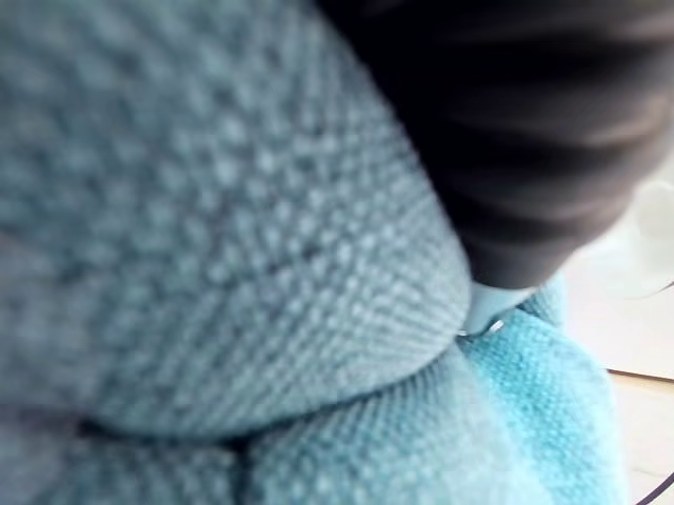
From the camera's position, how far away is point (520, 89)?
0.04 metres

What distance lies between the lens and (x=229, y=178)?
0.04m

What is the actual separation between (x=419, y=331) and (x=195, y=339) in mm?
44

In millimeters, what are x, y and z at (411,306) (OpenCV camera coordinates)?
(13, 9, 65)

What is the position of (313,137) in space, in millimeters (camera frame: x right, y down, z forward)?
(-5, -18, 45)

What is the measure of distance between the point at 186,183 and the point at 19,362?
1.10 inches

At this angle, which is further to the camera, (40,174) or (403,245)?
(403,245)

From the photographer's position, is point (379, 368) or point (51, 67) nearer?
point (51, 67)

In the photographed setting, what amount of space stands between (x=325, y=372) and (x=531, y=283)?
48 mm

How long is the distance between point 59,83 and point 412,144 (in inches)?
1.58

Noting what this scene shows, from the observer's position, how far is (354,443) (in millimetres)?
50

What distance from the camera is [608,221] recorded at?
0.245 feet

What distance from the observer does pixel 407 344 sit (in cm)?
6.8

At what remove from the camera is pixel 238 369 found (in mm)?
52

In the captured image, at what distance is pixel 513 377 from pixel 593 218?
4.2cm

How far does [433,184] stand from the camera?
0.05m

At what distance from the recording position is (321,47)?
0.111 feet

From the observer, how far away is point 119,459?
1.76 inches

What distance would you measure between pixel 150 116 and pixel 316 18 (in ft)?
0.07

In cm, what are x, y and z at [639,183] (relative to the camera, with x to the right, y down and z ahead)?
(7.0, -1.9, 7.5)

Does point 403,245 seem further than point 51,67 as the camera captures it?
Yes
